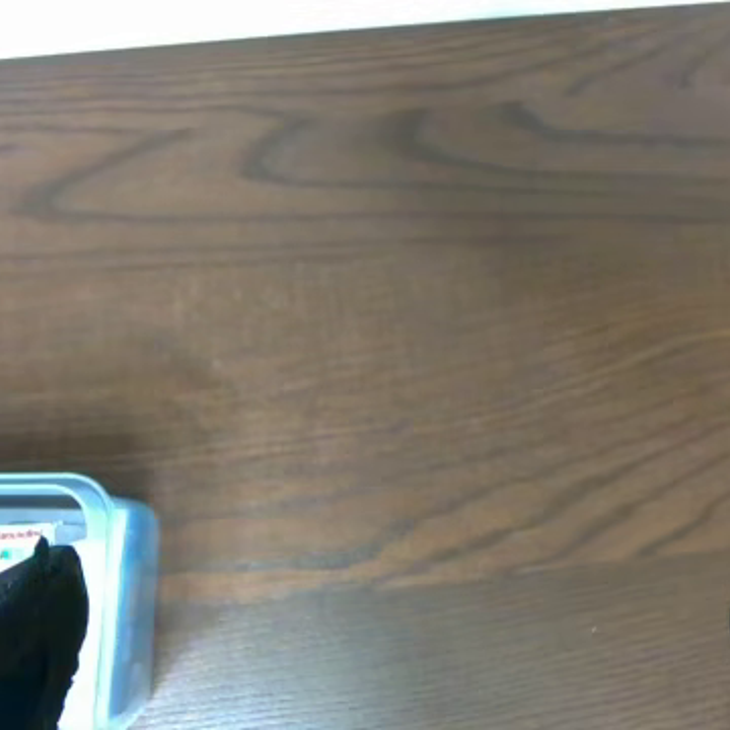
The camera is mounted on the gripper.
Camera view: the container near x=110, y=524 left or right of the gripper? In the photo, the container near x=110, y=524 is found to the left of the gripper.
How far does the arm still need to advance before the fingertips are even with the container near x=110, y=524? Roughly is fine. The along-axis distance from the fingertips to the container near x=110, y=524 works out to 0.18 meters.
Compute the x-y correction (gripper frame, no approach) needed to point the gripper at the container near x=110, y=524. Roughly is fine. Aligning the claw with the container near x=110, y=524 in the end effector's frame takes 0.14 meters left and 0.13 meters down.
